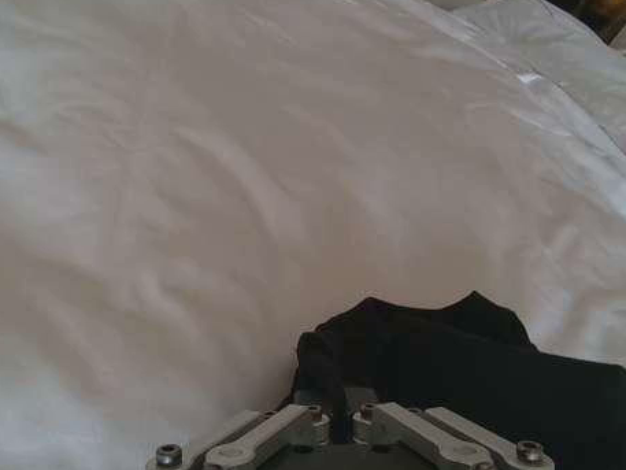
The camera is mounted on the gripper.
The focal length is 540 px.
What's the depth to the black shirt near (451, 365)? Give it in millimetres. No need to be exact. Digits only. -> 241
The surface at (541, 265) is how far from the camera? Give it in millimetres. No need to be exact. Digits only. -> 473
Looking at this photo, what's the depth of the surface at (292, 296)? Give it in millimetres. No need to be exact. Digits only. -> 286
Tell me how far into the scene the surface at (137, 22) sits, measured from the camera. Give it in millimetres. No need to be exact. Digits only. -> 449
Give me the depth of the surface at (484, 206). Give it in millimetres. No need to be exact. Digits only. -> 495
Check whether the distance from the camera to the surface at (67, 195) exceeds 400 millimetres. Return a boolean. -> False
